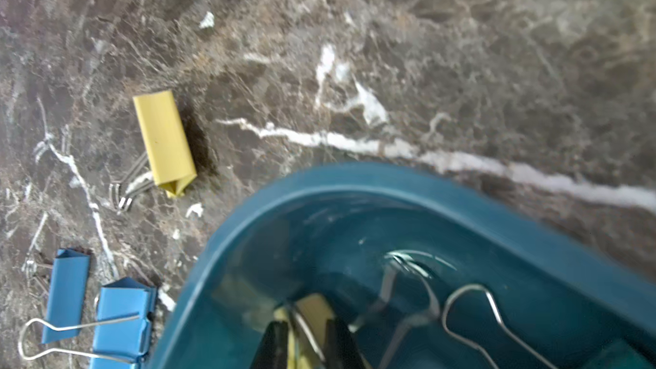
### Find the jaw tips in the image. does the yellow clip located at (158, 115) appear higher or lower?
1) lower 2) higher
2

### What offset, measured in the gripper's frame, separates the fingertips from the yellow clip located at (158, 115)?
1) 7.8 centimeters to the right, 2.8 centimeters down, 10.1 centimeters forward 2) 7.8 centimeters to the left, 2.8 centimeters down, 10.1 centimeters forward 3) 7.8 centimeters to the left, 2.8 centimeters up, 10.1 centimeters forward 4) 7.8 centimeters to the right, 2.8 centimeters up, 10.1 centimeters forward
3

